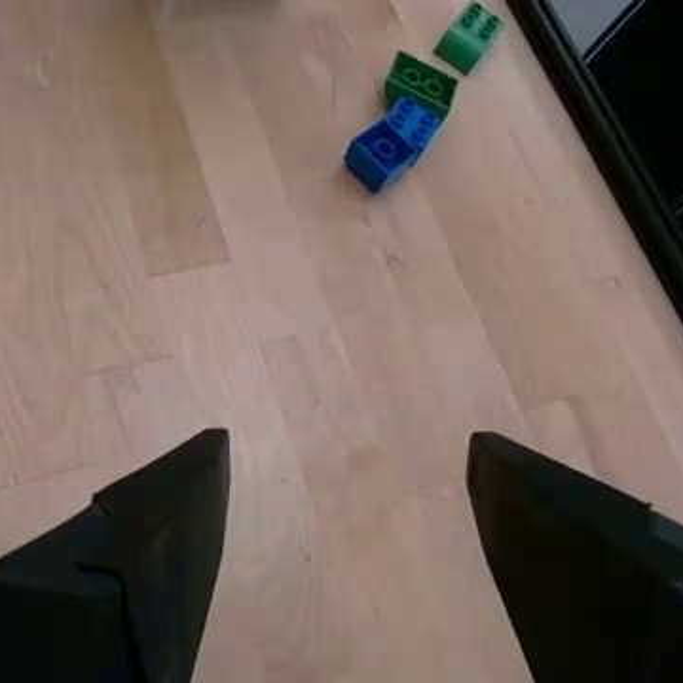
sideways and up-down end effector shift to the blue block at 382,154: Right 0.040 m and up 0.034 m.
fingertips → the green studded plastic brick at 467,40: 0.431 m.
the green block at 416,82 alignment move from the gripper axis: Right 0.067 m and up 0.078 m.
